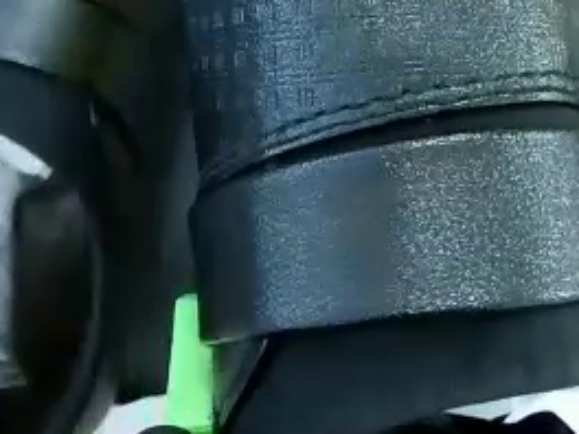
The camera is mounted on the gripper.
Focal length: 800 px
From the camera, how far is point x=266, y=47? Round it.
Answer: About 4 in.
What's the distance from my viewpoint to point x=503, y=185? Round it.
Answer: Close to 4 in.
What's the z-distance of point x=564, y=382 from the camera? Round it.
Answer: That's 4 in.
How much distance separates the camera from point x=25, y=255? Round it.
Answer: I'd estimate 10 in.
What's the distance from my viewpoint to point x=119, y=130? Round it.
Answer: Point x=119, y=130 sits about 7 in away.
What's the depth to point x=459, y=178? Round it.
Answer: It's roughly 4 in from the lens.
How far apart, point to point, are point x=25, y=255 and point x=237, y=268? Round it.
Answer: About 6 in, straight-line.
